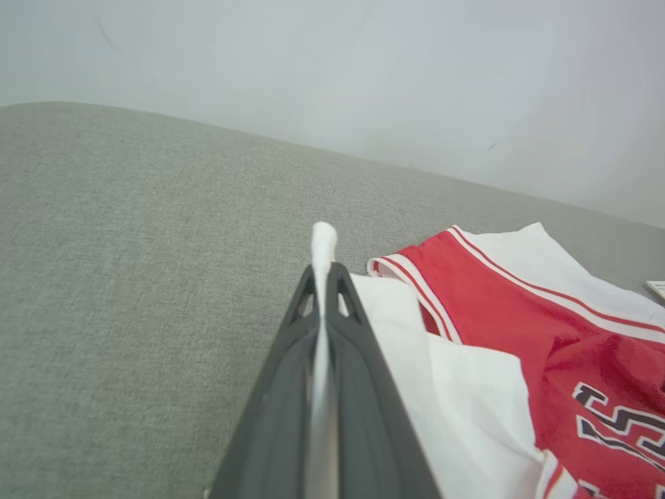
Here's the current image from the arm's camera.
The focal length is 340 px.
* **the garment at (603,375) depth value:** 0.194 m
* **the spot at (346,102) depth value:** 0.453 m
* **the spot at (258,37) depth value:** 0.386 m
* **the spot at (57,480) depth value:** 0.104 m
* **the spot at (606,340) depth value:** 0.194 m
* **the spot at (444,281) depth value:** 0.203 m
